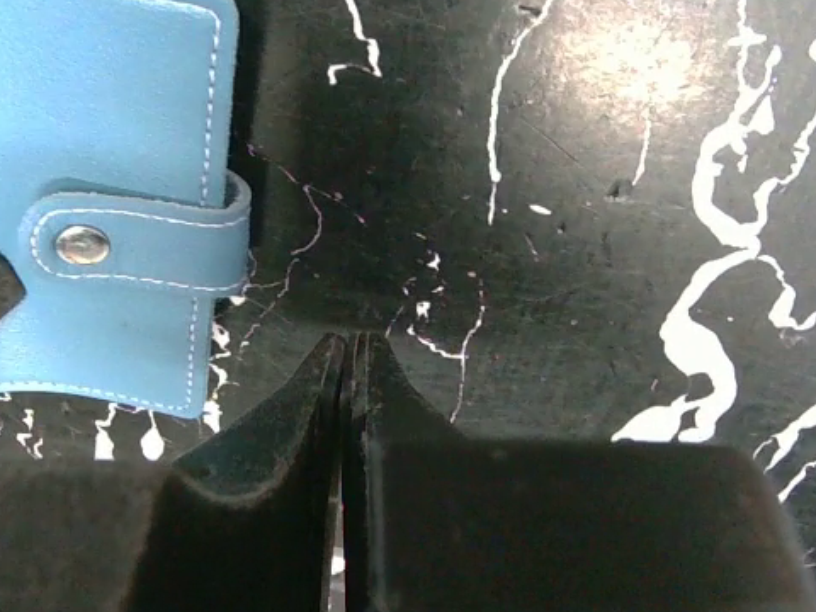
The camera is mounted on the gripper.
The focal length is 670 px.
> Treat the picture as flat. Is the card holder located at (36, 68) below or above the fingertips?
above
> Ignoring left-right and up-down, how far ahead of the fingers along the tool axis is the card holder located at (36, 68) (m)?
0.014 m
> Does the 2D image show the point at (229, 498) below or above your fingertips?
below
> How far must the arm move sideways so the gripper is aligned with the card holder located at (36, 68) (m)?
0.049 m left
